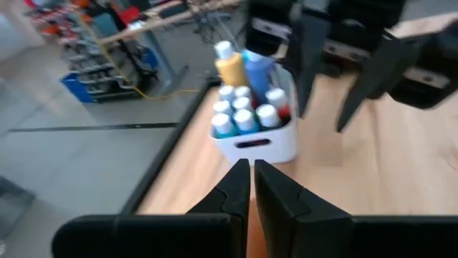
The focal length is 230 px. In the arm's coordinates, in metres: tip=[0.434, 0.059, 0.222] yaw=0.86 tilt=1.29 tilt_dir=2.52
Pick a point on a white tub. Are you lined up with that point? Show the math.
White tub: pixel (254, 150)
Going straight down, the gripper lands: below the picture
Error right in the picture ≈ -0.028 m
Error up in the picture ≈ 0.201 m
Picture right, in the arm's axes = (cos(yaw), sin(yaw)) = (cos(0.86), sin(0.86)) = (0.652, 0.758)
Picture up, in the arm's axes = (-sin(yaw), cos(yaw)) = (-0.758, 0.652)
Move = error right * picture right + error up * picture up = -0.028 * (0.652, 0.758) + 0.201 * (-0.758, 0.652) = (-0.171, 0.110) m
Target = tip + move = (0.434, 0.059) + (-0.171, 0.110) = (0.263, 0.169) m
Length of the move = sqrt((-0.171)^2 + 0.110^2) = 0.203 m
Lined up (within 0.02 m)? 0.203 >= 0.02, so no
